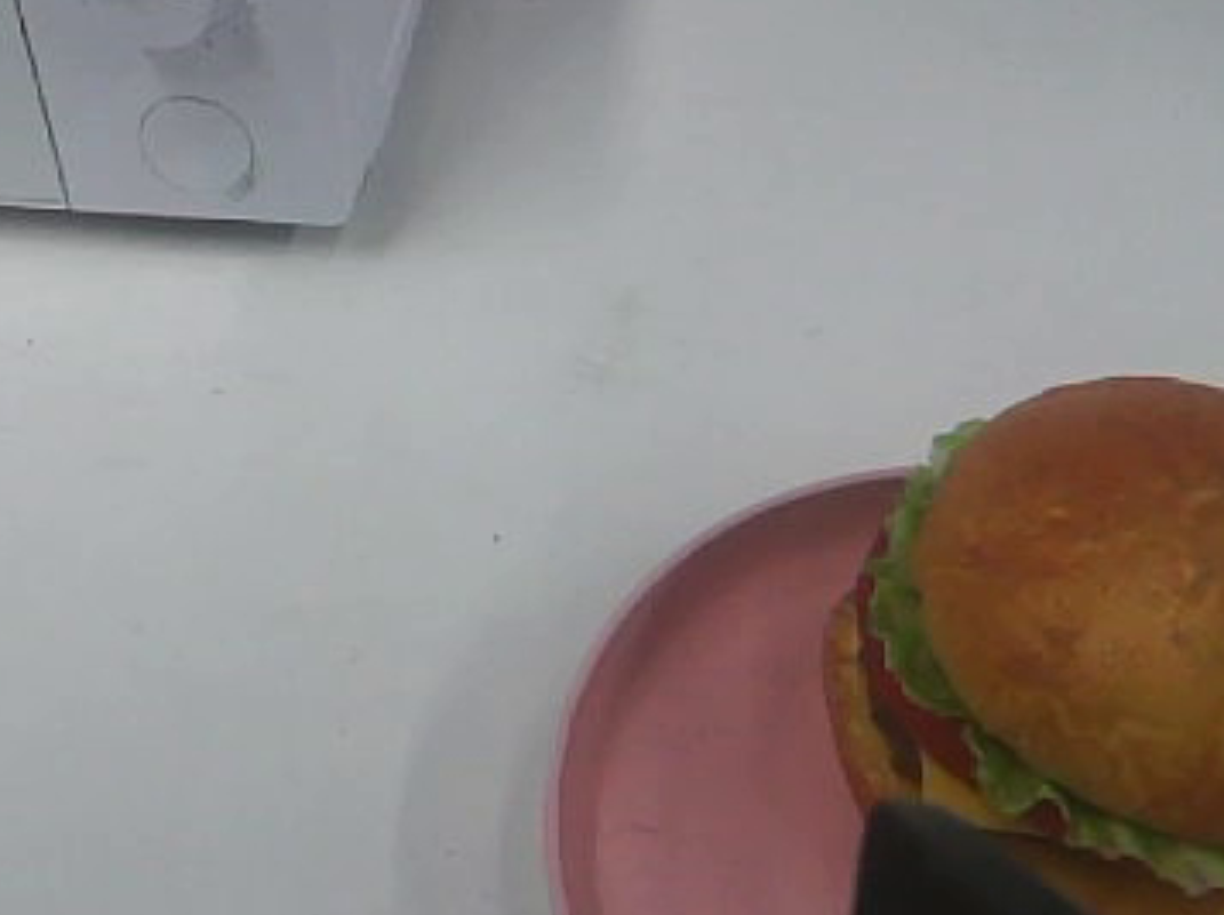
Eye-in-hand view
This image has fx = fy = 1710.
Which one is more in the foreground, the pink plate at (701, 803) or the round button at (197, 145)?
pink plate
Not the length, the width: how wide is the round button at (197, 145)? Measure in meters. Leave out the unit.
0.035
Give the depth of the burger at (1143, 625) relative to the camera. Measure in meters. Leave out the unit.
0.317
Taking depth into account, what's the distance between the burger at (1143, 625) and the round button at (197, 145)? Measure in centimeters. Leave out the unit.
31.0
